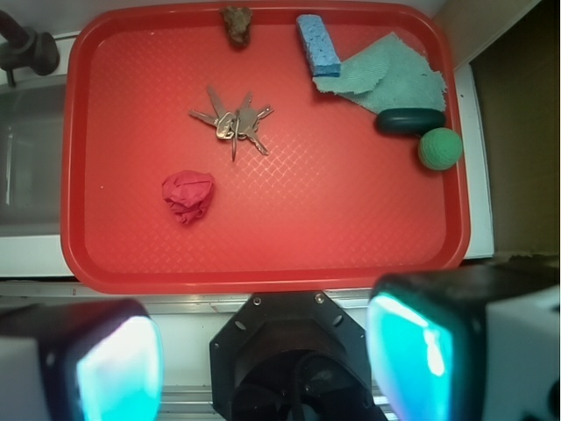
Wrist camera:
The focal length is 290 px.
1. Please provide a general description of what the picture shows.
The picture shows a red tray holding a bunch of keys, a blue sponge, a green cloth, a green ball, a dark green rounded object, a crumpled pinkish-red item and a small brown lump, with a gripper in the foreground.
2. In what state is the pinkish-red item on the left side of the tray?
It is crumpled into a loose ball.
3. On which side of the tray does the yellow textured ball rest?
The ball is green, on the right side.
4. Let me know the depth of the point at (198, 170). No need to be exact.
approx. 0.29 metres
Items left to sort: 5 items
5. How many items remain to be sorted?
5 items
